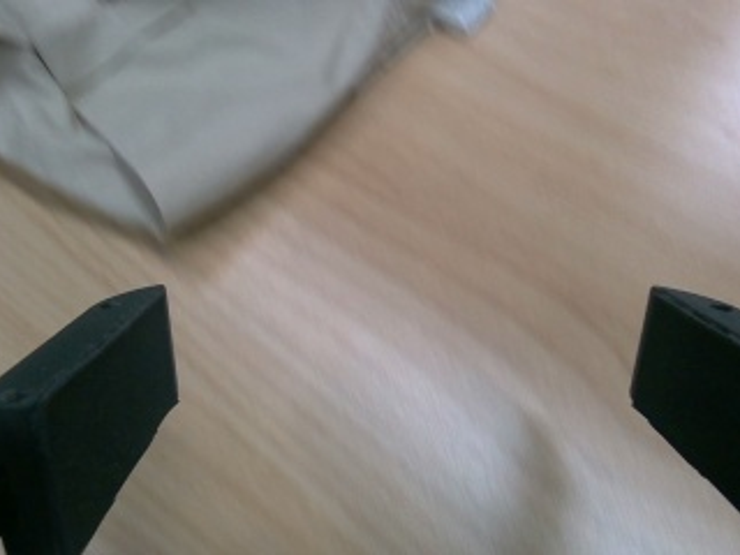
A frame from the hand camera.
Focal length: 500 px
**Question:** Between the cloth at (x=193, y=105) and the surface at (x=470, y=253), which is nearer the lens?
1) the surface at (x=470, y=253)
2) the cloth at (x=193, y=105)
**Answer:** 1) the surface at (x=470, y=253)

